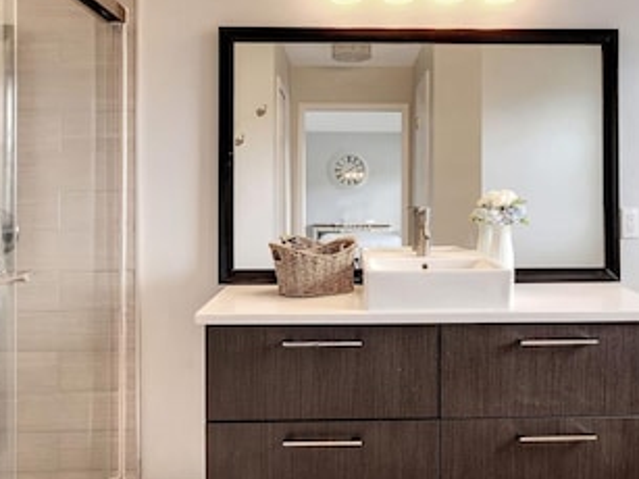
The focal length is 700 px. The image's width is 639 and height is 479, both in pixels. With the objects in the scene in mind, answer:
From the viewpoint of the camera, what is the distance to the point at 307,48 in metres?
2.42

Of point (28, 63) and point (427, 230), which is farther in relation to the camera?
point (427, 230)

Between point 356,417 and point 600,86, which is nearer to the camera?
point 356,417

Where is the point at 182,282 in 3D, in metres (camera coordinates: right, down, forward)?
(-0.47, 0.14, 2.49)

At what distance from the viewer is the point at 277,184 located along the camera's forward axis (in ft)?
8.06

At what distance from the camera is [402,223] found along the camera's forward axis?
2463 mm

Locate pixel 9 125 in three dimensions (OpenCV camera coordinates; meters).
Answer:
(-0.81, -0.30, 1.91)

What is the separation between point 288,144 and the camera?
2.45 metres

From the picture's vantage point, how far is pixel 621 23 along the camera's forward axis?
2381 mm

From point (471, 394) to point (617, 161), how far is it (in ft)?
3.39

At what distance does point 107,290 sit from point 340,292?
0.79 m

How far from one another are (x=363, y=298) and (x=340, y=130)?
0.67 meters

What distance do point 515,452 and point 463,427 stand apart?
0.53 feet

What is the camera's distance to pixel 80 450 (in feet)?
7.60

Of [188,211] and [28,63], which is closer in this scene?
[28,63]

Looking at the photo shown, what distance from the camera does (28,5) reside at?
1943mm

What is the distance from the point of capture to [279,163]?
2.45 metres

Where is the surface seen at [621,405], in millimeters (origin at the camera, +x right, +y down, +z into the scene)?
(846, 460, 1947)

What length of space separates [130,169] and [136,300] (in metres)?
0.45

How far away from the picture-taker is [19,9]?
191 centimetres

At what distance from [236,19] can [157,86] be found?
357 millimetres
